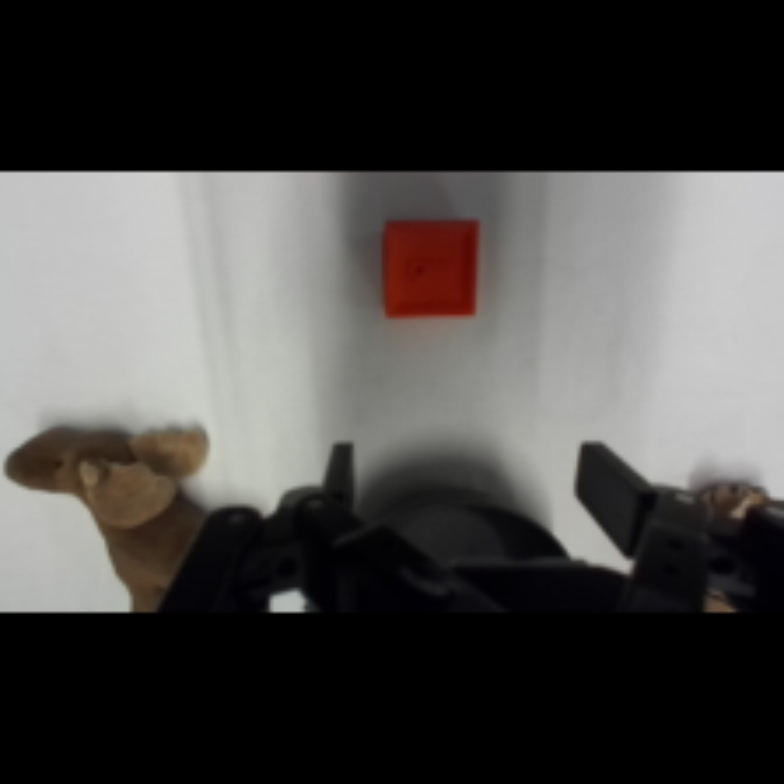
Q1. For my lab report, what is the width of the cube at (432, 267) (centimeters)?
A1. About 5.5 centimeters across.

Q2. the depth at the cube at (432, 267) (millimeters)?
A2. Estimated at 256 millimeters.

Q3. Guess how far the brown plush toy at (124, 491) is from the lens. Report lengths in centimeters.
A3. Maybe 28.4 centimeters.

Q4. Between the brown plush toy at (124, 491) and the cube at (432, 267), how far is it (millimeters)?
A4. About 250 millimeters, straight-line.

